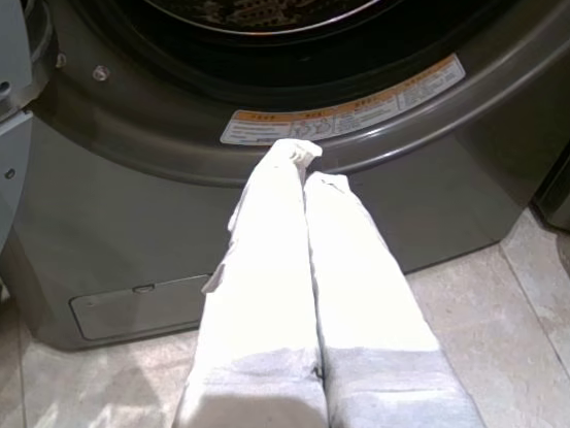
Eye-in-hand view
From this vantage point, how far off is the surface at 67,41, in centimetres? 48.3 centimetres
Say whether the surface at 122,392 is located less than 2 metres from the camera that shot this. yes
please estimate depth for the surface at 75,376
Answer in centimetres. 83.0 centimetres
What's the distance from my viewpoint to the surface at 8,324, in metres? 0.851 metres
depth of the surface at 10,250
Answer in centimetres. 64.6 centimetres
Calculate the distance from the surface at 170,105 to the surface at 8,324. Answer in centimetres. 45.2 centimetres
